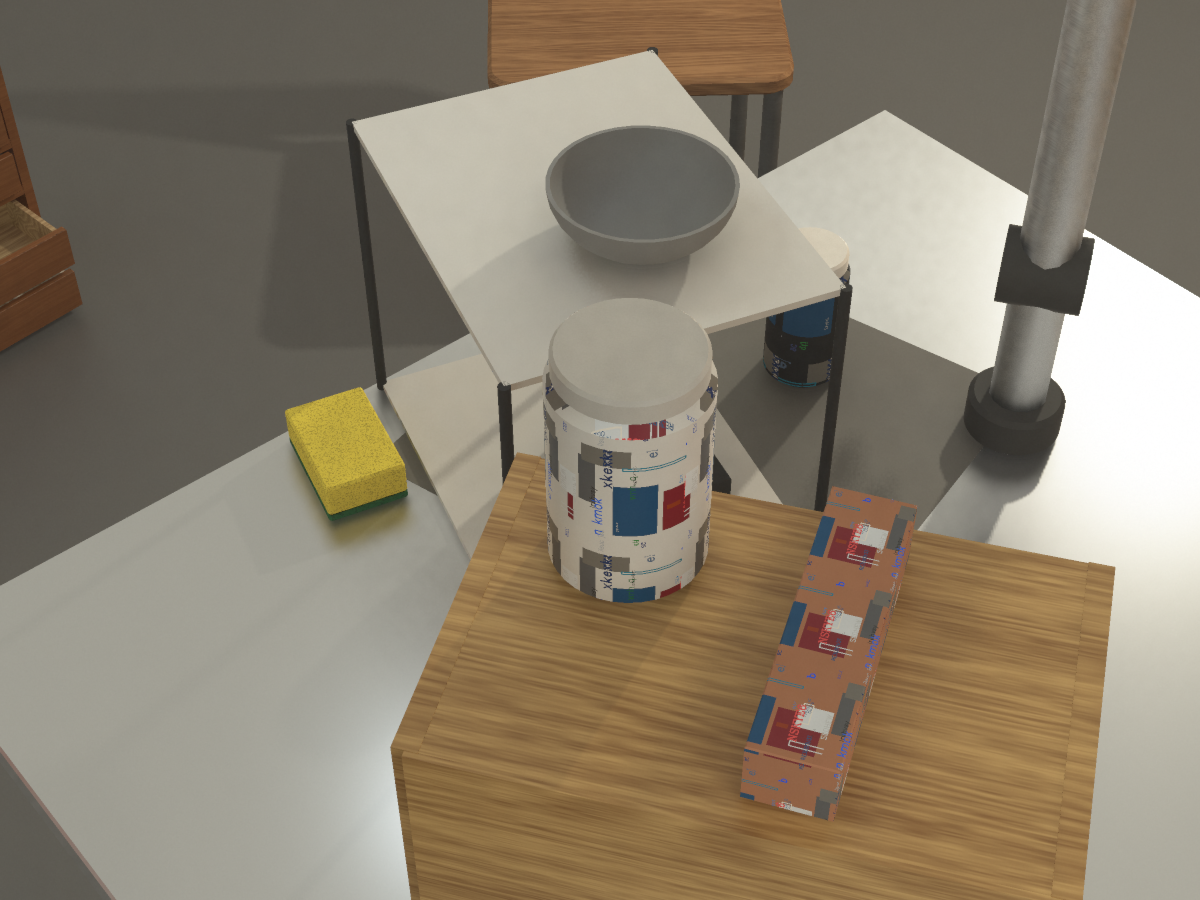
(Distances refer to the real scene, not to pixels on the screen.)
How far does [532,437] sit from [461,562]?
5.34 inches

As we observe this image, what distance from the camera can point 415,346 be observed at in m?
2.913

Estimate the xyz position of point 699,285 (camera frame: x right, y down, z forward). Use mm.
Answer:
(64, -106, 1193)

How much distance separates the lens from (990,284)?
159.6 centimetres

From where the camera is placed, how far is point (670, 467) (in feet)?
2.929

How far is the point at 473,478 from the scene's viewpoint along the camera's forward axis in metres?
1.423

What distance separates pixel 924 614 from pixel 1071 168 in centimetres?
44.7

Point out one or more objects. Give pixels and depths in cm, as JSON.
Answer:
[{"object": "bowl", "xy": [642, 193], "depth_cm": 125.3}, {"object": "sponge", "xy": [346, 453], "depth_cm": 140.1}]

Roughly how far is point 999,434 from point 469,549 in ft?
1.375

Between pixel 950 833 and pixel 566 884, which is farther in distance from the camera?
pixel 566 884

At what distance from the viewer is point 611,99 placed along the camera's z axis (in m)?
1.342

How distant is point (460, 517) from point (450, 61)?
224.1 centimetres

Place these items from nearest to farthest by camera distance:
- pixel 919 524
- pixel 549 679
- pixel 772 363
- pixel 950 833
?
pixel 950 833 < pixel 549 679 < pixel 919 524 < pixel 772 363

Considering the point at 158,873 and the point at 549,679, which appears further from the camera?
the point at 158,873

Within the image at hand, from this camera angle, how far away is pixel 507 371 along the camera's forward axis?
113.5 cm

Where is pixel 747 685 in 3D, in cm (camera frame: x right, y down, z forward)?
(7.4, 11.8, 92.6)

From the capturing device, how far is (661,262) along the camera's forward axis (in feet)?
3.888

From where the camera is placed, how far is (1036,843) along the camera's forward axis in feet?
2.821
